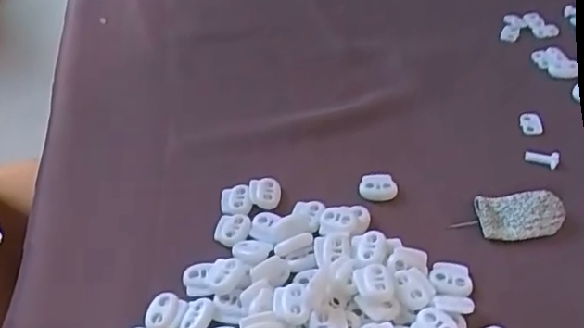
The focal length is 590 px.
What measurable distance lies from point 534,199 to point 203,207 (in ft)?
1.04

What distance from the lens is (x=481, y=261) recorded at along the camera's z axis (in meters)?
0.32

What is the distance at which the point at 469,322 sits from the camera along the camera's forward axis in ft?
0.95

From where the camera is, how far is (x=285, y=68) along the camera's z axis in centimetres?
46.5

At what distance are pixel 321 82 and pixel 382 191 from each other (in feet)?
0.41

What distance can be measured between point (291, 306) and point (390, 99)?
0.598ft

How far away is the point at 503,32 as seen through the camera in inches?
18.44

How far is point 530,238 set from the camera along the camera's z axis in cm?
32.5

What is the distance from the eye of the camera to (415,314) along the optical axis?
11.40 inches

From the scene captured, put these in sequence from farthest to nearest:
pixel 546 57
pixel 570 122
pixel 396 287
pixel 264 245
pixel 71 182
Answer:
pixel 71 182 → pixel 546 57 → pixel 570 122 → pixel 264 245 → pixel 396 287

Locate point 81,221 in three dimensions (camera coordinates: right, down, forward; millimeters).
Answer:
(-197, 54, 550)

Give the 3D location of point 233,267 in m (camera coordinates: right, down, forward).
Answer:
(-0.031, 0.055, 0.313)

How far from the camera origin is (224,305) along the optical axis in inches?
11.98

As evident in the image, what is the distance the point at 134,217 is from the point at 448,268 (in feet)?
1.09

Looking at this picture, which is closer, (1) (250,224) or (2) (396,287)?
(2) (396,287)

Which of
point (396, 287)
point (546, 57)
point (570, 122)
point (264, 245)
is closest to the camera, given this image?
point (396, 287)

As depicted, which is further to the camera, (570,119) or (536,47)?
(536,47)

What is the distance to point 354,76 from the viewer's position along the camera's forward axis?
1.429 feet

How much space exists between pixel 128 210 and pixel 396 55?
0.919ft

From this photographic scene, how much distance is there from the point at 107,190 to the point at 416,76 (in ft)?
0.94

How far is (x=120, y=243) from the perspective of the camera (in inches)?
22.48

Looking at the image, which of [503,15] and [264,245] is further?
[503,15]

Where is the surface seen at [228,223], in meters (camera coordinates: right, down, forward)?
(-0.037, 0.035, 0.341)
